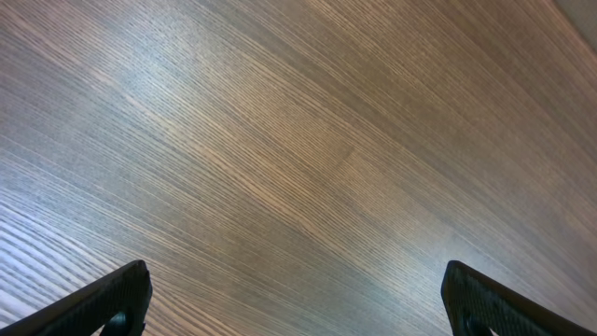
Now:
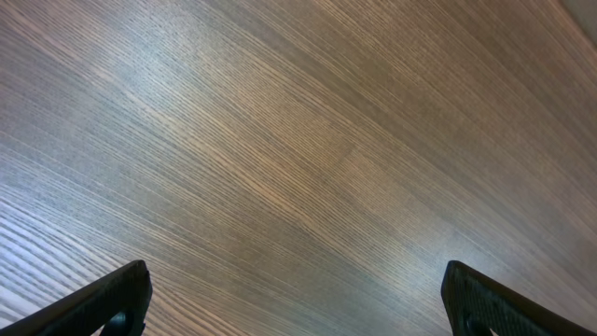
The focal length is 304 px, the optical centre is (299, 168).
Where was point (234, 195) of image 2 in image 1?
[233, 198]
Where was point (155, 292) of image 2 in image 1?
[154, 295]
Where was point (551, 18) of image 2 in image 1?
[548, 21]
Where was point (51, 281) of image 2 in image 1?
[51, 284]
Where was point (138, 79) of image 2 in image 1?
[138, 83]
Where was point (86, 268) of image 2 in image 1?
[85, 271]
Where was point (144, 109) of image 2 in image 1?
[143, 113]
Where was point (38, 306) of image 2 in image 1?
[37, 309]
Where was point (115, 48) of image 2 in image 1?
[115, 51]
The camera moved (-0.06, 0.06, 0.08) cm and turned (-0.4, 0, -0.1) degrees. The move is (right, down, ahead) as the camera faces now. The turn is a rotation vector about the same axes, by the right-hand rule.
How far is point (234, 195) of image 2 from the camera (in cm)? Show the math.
In image 1: (233, 198)
Lens distortion: small
Corrected for the turn = (233, 198) rotated by (0.4, 0, 0.1) degrees = (233, 196)
Shift in x = 233 - 234 = -1 px, too small to triangulate
Depth ≈ 29.3 cm
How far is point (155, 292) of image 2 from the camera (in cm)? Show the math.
In image 1: (154, 295)
Lens distortion: small
Corrected for the turn = (154, 295) rotated by (0.4, 0, 0.1) degrees = (154, 292)
Shift in x = 154 - 155 = -1 px, too small to triangulate
Depth ≈ 28.7 cm
